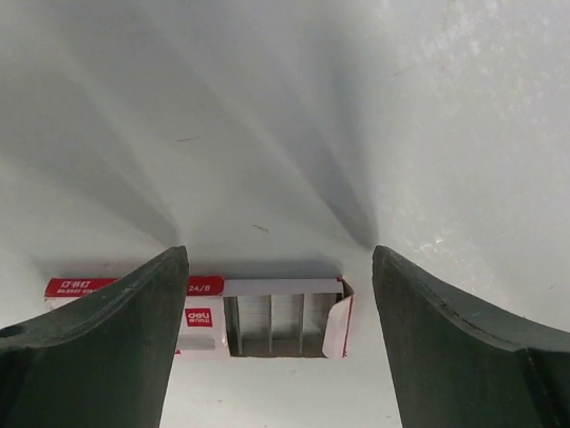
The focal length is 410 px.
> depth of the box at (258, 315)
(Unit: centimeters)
17.0 centimeters.
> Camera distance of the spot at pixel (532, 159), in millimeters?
Somewhere near 130 millimeters.
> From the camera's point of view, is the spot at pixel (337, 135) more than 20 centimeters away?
No
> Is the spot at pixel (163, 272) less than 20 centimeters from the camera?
Yes
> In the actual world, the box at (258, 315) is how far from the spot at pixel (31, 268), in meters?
Around 0.090 meters, point to point.
